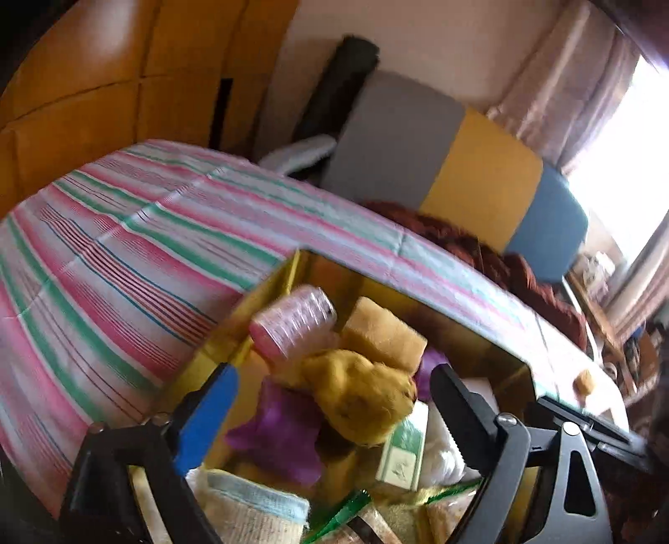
What distance separates the yellow knitted sock at (x=361, y=402) from the camera? Roughly is fine. Write numbers in words.
One hundred thirty-four millimetres
the depth at the spot at pixel (x=277, y=334)? Roughly is fine. Write numbers in words.
One hundred seventy-one millimetres
What's the camera depth reading for the spot at pixel (x=328, y=201)? Roughly is fine. Write numbers in words.
Four hundred twelve millimetres
Tell me the distance between the camera and the pink ribbed roller at (x=292, y=322). Roughly is fine. Write numbers in words.
One hundred eighty-three millimetres
Okay, the spot at pixel (x=415, y=419) versus the spot at pixel (x=454, y=284): which one's closer to the camera?
The spot at pixel (x=415, y=419)
Give me the range from the camera to the spot at pixel (x=371, y=405). Roughly is fine. Write numbers in words.
One hundred thirty-two millimetres
